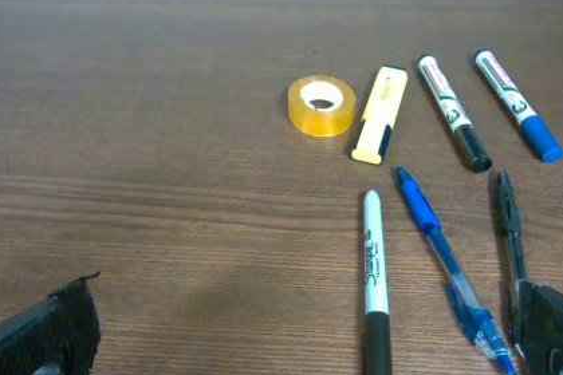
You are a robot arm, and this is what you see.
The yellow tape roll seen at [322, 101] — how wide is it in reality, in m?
Approximately 0.051 meters
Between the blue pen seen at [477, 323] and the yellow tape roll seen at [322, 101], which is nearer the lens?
The blue pen
